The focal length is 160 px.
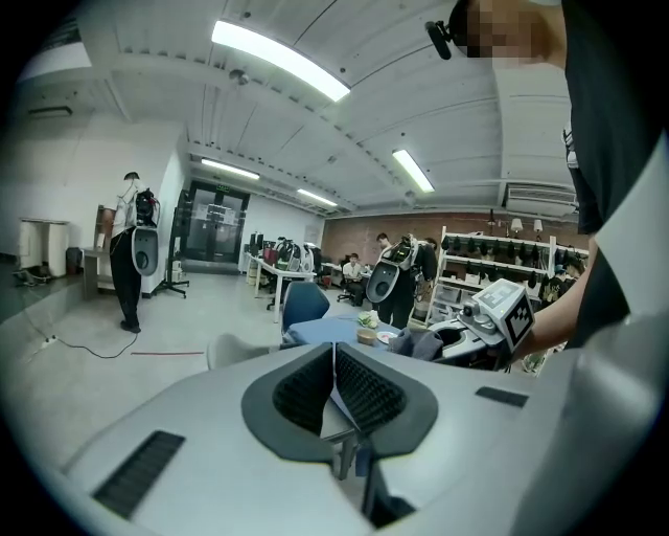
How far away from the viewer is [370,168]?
2525 millimetres

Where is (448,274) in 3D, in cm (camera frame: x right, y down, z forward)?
(231.9, 17.6, 280.1)

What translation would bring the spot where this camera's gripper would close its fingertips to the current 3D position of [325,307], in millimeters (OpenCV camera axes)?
(-87, 314, 1275)

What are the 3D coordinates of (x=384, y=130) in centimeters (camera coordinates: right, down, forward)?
(70.3, -192.3, 178.2)

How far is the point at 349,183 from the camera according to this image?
3.684 meters

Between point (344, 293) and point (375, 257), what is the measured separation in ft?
4.621

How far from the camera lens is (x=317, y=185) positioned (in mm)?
4080

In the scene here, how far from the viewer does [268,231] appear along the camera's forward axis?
200.71 inches

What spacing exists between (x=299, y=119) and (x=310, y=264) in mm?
2025

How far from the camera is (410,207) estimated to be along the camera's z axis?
12.635 feet

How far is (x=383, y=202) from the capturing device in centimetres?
443.8

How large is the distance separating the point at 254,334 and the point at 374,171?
10.514 ft

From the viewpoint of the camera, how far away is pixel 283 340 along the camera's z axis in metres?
0.783

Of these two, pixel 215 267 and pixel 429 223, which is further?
pixel 215 267

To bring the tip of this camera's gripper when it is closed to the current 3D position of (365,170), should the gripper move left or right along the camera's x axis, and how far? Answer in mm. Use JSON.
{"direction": "right", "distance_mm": 630}

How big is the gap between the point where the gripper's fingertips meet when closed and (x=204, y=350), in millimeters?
1856

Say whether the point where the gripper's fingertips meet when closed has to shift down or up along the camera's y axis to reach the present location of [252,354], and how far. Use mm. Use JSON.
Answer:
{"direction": "down", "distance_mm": 311}

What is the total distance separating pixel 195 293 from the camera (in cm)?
239.7

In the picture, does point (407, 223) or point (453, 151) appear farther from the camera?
point (407, 223)

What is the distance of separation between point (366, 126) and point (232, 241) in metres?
4.743

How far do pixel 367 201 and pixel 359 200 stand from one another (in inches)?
10.30

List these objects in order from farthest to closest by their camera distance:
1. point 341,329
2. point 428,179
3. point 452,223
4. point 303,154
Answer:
point 452,223
point 303,154
point 428,179
point 341,329

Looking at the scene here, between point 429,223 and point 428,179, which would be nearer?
point 428,179

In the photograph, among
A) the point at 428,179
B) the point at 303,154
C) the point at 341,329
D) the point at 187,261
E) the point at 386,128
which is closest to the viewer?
the point at 341,329

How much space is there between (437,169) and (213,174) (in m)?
5.359

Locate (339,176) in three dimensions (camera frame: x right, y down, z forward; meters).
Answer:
(0.111, -2.097, 3.408)

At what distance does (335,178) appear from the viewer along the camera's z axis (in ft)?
11.620
